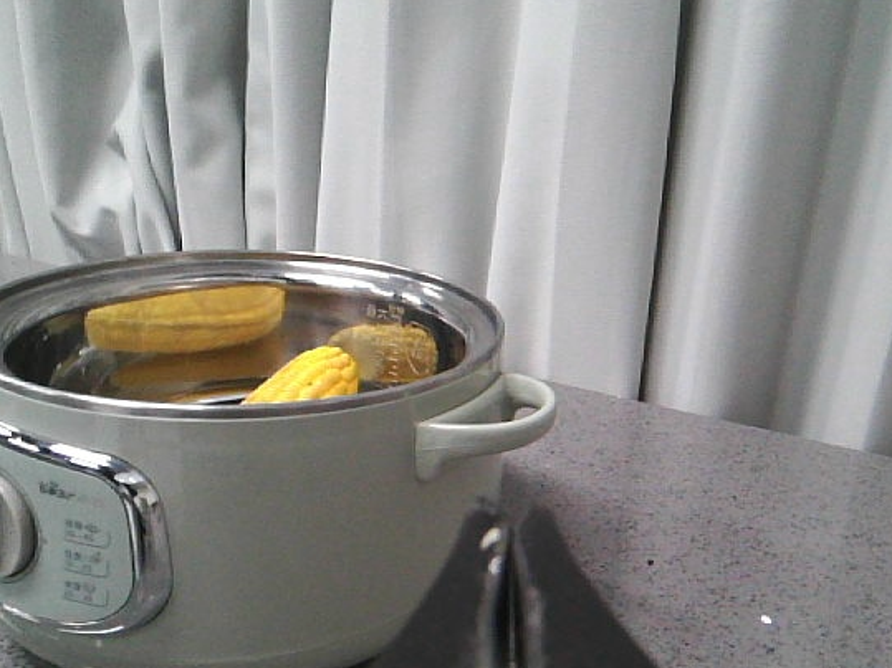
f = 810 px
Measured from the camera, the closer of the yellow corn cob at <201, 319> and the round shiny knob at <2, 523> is the round shiny knob.
